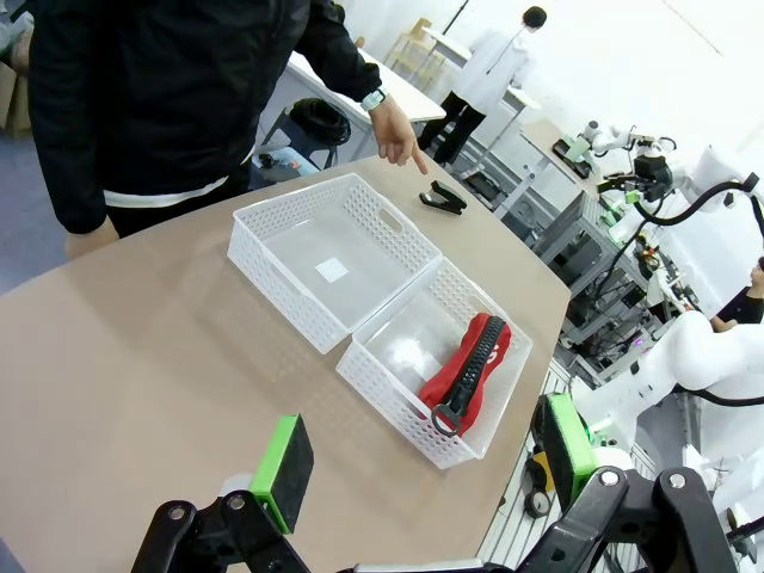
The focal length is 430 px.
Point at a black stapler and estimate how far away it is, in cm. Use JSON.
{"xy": [442, 197], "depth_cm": 101.0}
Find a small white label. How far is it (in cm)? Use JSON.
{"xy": [332, 269], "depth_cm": 65.9}
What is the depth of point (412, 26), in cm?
337.0
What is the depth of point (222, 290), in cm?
52.9
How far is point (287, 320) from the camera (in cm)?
55.5
